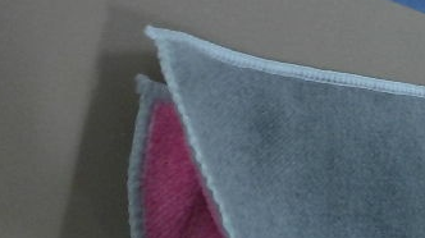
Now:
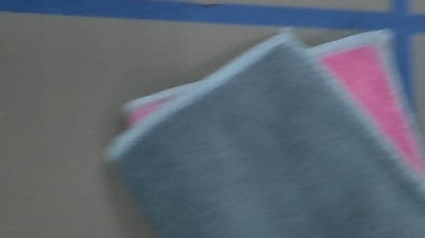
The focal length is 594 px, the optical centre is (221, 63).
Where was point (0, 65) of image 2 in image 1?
[339, 39]
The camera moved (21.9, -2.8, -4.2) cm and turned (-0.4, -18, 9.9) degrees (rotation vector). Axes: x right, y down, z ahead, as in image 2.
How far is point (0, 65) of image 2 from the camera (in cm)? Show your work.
Same point in image 1: (339, 39)
Lens distortion: small
Without the rotation = (339, 39) rotated by (0.4, 18, -9.9) degrees = (545, -8)
Shift in x = 545 − 0 = 545 px
Pixels from centre = 545 − 221 = 324 px
Depth = (focal length × move right − pixels from centre × move ahead) ÷ shift = (594 × 21.9 − 324 × (-4.2)) ÷ 545 = (13008.6 − (-1360.8)) ÷ 545 = 14369.4 ÷ 545 = 26.4 cm
